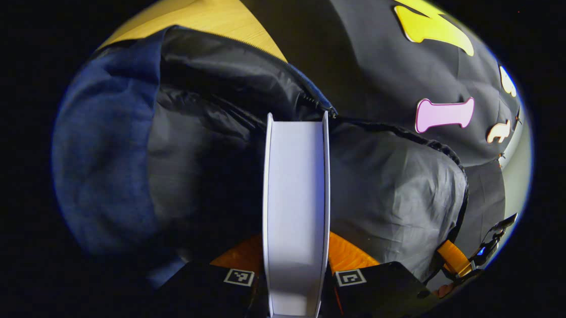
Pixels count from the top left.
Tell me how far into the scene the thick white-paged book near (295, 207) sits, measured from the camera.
9.1 cm
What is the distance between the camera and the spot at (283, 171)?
9.9 cm
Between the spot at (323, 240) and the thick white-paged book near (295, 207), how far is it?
2.9 cm
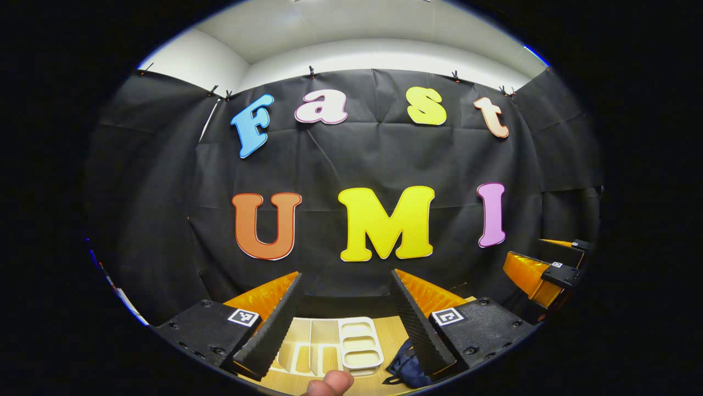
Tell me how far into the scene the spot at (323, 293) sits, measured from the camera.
56.1 cm
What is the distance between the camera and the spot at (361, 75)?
63.2 cm
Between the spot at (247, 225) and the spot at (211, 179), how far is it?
29.6 cm
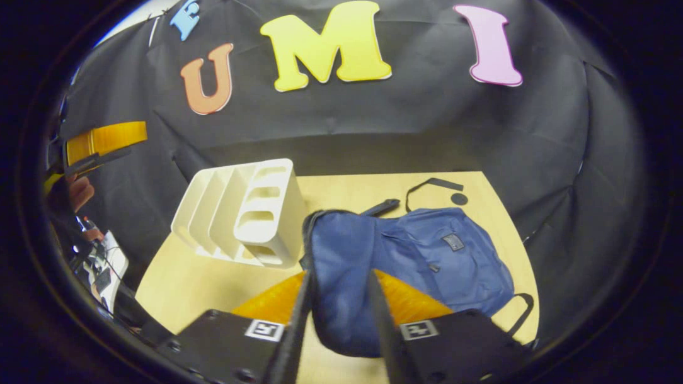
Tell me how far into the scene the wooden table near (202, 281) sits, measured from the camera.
48.0 cm
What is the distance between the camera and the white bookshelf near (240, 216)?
43.8 cm
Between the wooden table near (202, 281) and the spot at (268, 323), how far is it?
63.0 cm
